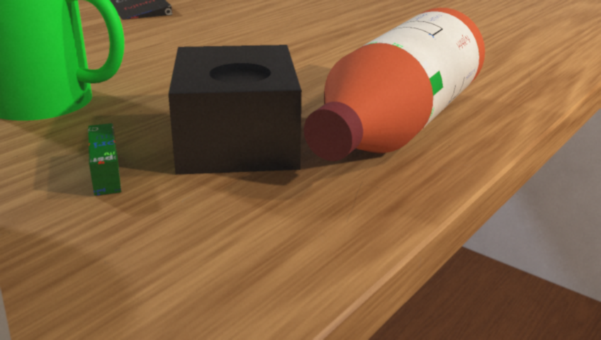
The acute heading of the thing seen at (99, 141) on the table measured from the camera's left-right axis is 73 deg.
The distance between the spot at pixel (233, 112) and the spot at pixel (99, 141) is 7.8 cm.
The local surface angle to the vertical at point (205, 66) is 90 deg.
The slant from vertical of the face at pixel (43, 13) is 0 deg.
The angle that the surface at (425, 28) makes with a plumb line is 79 deg.
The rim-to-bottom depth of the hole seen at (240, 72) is 0.4 cm.
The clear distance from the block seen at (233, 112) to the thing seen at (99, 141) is 3.1 cm.
